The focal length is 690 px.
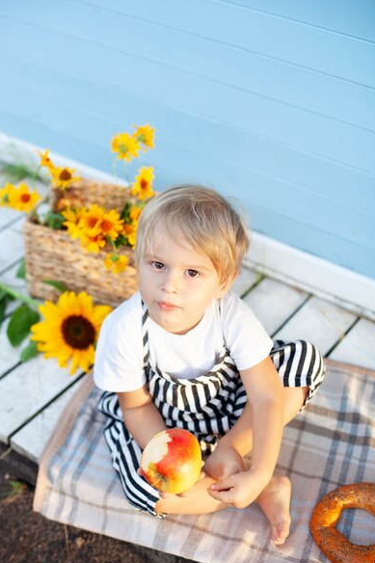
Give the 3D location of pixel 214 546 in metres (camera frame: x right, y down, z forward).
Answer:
(0.07, 0.66, 1.71)

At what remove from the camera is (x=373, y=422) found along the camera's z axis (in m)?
2.02

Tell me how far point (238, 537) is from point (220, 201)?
0.84m

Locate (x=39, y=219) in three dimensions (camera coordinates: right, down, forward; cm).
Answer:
(-50, -21, 231)

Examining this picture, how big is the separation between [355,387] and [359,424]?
0.15m

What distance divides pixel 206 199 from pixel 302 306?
105 cm

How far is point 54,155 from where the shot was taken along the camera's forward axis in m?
3.00

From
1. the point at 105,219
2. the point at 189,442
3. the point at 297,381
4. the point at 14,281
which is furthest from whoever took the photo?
the point at 14,281

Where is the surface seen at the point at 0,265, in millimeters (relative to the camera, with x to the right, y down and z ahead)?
(-708, -60, 2606)

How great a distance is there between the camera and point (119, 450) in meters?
1.82

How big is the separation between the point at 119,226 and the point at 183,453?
2.96 feet

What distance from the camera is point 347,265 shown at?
2.48 metres

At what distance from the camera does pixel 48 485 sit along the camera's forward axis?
1878 millimetres

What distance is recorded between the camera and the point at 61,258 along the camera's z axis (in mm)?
2257

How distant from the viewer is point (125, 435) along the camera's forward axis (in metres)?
1.83

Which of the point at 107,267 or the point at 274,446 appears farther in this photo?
the point at 107,267

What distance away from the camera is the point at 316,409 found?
207cm

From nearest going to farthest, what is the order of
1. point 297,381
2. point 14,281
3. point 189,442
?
point 189,442
point 297,381
point 14,281

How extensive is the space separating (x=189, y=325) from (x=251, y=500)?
1.43ft

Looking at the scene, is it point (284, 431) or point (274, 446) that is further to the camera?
point (284, 431)

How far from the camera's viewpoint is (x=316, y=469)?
1907 millimetres

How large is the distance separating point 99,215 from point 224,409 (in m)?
0.72
